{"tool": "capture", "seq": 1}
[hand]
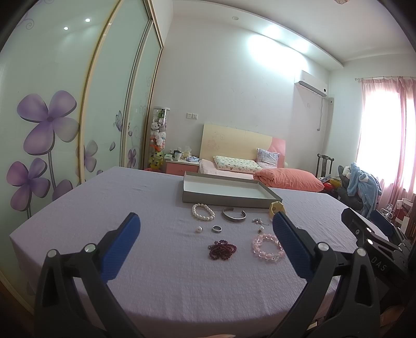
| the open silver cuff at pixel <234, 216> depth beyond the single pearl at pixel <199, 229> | 10 centimeters |
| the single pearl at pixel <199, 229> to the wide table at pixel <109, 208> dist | 22 centimeters |
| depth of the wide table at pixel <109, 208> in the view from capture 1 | 33 centimeters |
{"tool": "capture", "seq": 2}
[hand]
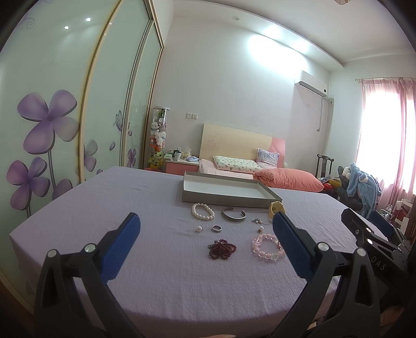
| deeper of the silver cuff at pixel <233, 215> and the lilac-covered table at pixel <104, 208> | The silver cuff |
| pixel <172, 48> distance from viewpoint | 204 centimeters |
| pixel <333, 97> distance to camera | 240 centimeters |
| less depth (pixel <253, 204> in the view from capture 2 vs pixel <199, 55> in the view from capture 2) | Pixel <253, 204> in the view from capture 2 |
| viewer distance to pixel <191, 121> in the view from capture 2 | 241 centimeters |
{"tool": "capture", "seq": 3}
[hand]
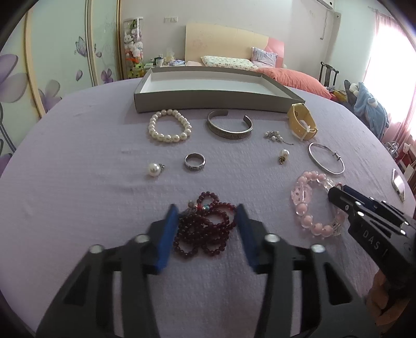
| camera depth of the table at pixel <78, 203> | 12 centimeters |
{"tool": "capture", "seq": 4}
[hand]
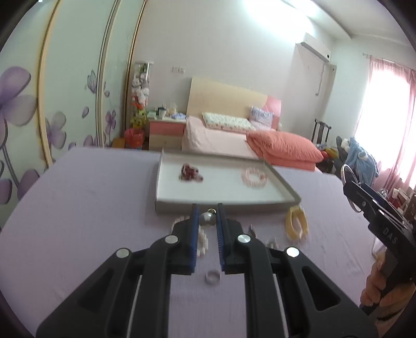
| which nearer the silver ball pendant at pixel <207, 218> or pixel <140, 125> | The silver ball pendant at pixel <207, 218> |
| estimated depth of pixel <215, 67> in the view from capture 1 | 222 centimeters |
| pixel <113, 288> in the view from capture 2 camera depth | 14 centimeters |
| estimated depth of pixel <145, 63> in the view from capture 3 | 168 centimeters |
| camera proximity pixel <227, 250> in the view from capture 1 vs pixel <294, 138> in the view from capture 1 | Pixel <227, 250> in the view from capture 1 |
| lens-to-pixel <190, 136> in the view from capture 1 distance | 246 centimeters |
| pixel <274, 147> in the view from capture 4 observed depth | 124 centimeters |
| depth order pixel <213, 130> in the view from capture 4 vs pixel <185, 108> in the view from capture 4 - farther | Pixel <185, 108> in the view from capture 4 |
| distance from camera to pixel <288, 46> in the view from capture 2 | 219 centimeters |
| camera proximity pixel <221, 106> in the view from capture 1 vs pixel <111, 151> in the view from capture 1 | Pixel <111, 151> in the view from capture 1 |
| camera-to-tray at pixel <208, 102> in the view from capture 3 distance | 24 centimeters |
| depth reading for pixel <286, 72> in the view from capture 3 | 109 centimeters |
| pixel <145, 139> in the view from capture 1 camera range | 233 centimeters |
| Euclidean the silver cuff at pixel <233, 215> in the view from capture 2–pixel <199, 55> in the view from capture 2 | 265 centimeters |
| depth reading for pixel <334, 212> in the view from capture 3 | 13 centimeters |
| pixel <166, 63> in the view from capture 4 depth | 176 centimeters |
